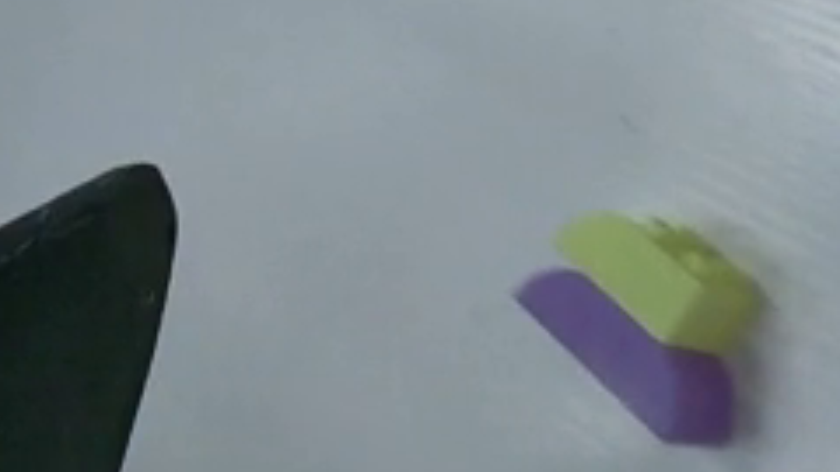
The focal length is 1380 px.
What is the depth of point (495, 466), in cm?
41.0
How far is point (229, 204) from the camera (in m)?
0.504
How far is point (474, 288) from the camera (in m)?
0.432
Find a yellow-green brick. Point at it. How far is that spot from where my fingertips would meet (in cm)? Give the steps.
Where the fingertips would meet: pixel (514, 205), depth ≈ 14.9 cm
Yellow-green brick: pixel (687, 295), depth ≈ 35.7 cm
Ahead = object depth − fingertip depth = 35.7 − 14.9 = 20.8 cm
Right of the fingertips ≈ 3.8 cm
Down from the fingertips ≈ 4.9 cm
Straight-line distance = √(ahead² + right² + down²) = √(20.8² + 3.8² + 4.9²) = 21.7 cm
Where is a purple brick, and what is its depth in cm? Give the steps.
Position in the image: (670, 389)
Opposite edges: (554, 270), (729, 436)
Span in pixels = √((729 − 554)² + (436 − 270)²) = 241 px
Actual span ≈ 6.5 cm
Distance = focal length × actual span / span in pixels = 1380 × 6.5 / 241 = 37.2 cm
